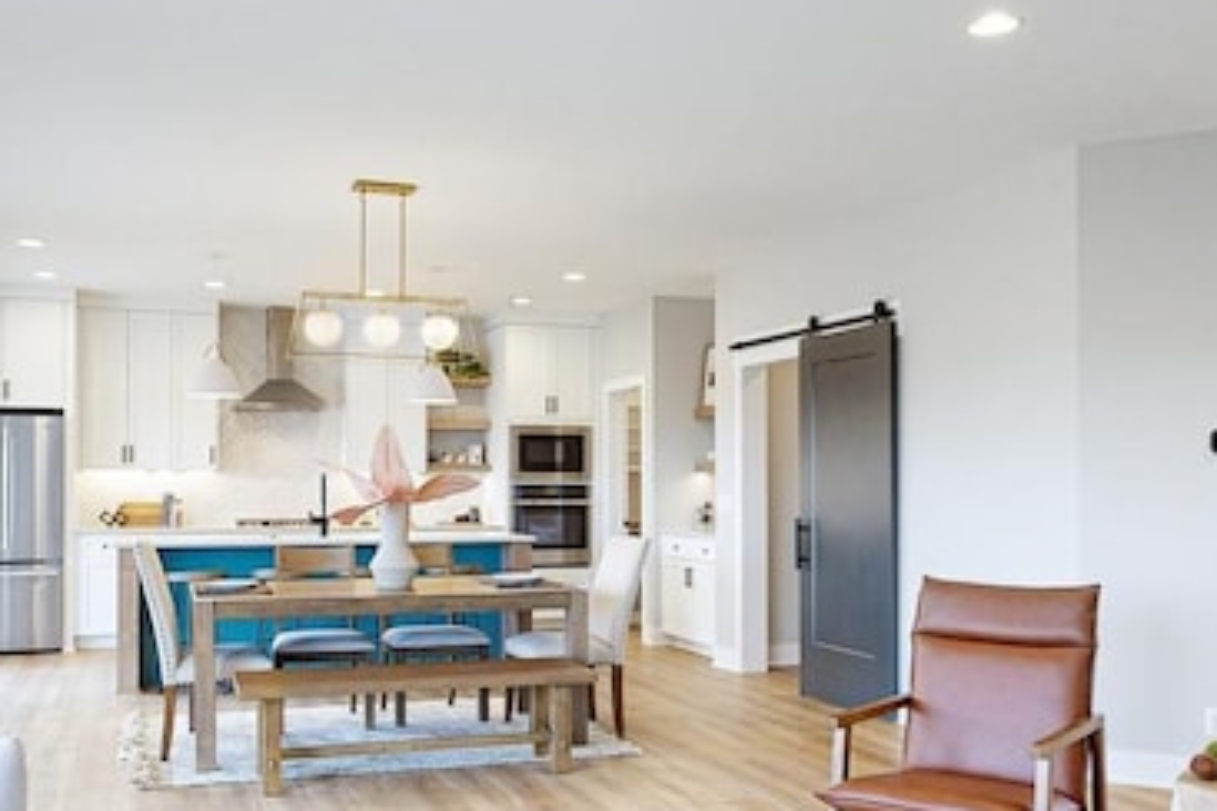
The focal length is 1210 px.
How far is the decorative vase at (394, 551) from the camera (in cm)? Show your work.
Edges: (395, 501), (395, 589)
True size ≈ 39.2 cm
Size in pixels = 589 − 501 = 88 px
Distance from the camera = focal length × true size / size in pixels = 1210 × 39.2 / 88 = 539.0 cm
